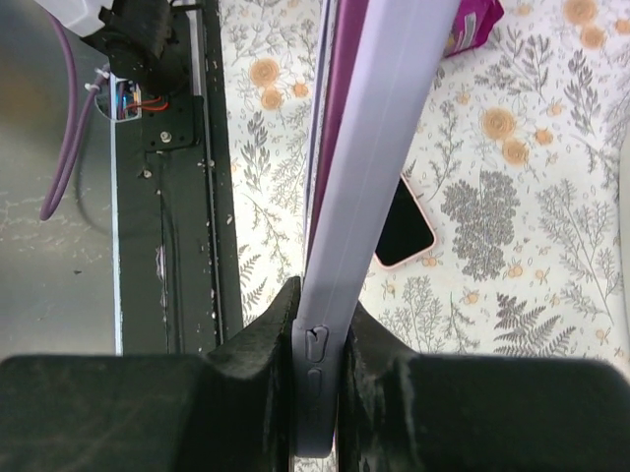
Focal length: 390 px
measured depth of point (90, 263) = 49.1 centimeters
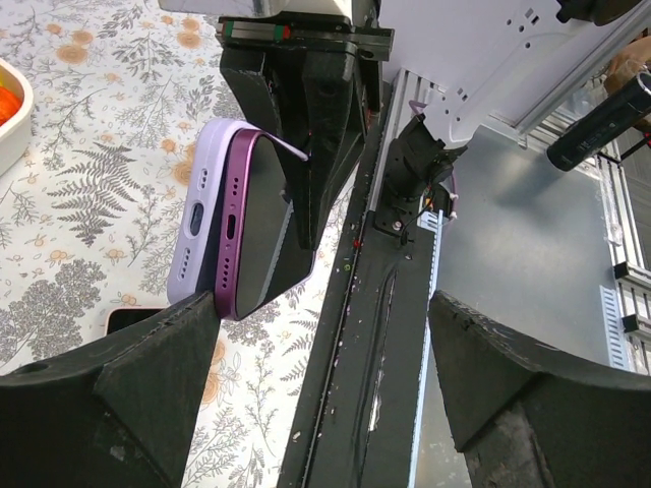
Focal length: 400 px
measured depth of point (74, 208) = 48.9 centimeters
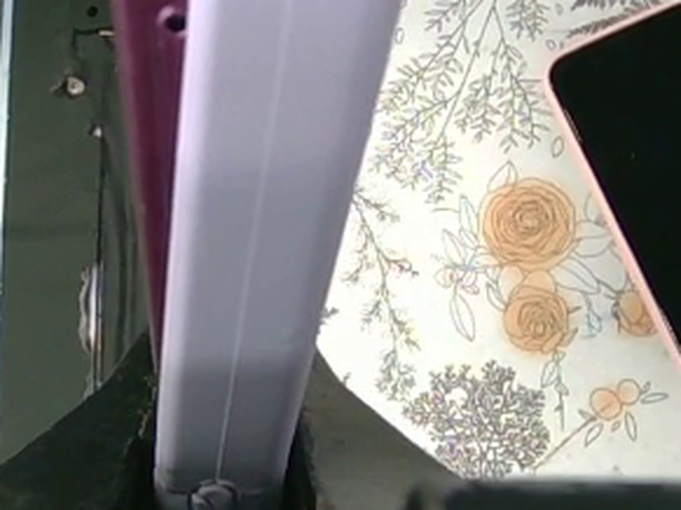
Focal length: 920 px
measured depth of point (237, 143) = 5.5 centimeters
